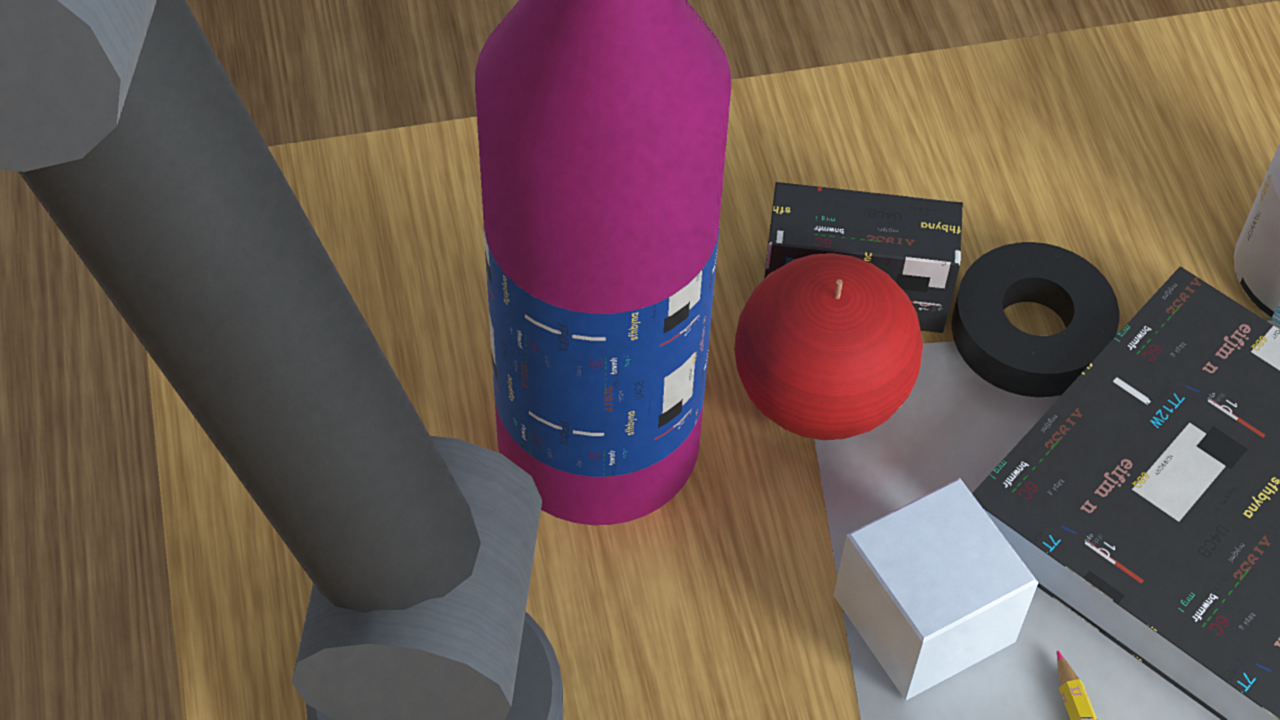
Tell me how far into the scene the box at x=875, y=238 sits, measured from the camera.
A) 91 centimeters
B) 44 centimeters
A
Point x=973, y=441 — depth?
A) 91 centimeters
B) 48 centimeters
A
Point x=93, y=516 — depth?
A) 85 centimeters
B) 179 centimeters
B
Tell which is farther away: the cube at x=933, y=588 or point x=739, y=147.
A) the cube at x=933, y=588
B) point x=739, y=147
B
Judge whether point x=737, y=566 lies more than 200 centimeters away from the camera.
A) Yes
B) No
B
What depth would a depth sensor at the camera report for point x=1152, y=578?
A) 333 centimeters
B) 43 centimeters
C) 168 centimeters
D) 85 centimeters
D
